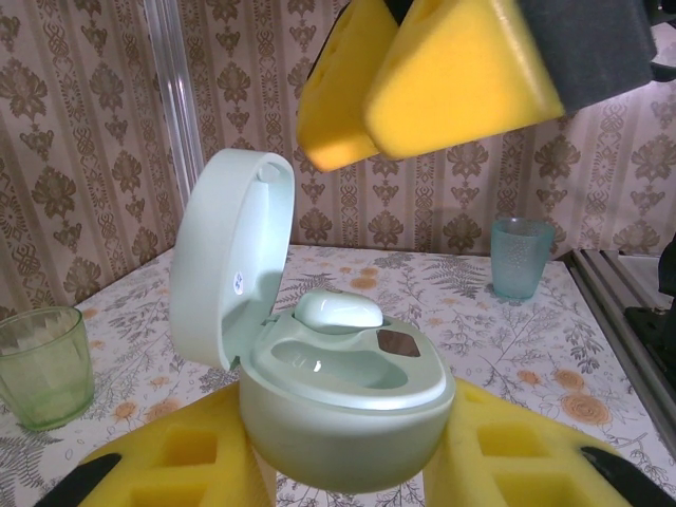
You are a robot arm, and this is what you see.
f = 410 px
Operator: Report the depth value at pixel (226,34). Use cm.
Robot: 72.6
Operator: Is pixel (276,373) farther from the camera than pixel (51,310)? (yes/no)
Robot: No.
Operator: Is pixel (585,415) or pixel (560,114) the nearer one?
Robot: pixel (560,114)
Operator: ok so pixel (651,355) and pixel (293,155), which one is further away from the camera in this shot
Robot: pixel (293,155)
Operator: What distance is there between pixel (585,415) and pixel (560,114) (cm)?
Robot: 37.1
